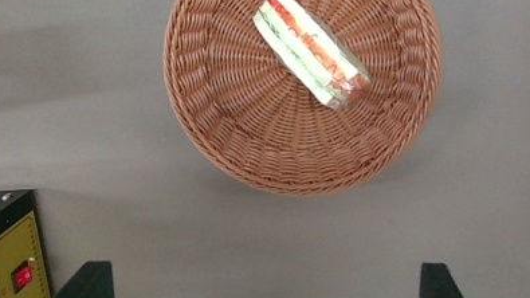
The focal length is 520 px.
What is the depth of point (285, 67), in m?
0.593
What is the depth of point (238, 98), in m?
0.601
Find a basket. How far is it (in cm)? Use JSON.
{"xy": [212, 110], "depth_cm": 59.3}
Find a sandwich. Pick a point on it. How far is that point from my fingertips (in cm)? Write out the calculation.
Where the fingertips would meet: pixel (270, 270), depth: about 16.3 cm
Sandwich: pixel (309, 48), depth: about 50.1 cm
Forward = object depth - fingertip depth = 50.1 - 16.3 = 33.8 cm
Right of the fingertips: about 1.2 cm
Down from the fingertips: about -10.5 cm
Total distance = sqrt(forward^2 + right^2 + down^2) = sqrt(33.8^2 + 1.2^2 + (-10.5)^2) = 35.4 cm
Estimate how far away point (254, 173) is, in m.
0.581
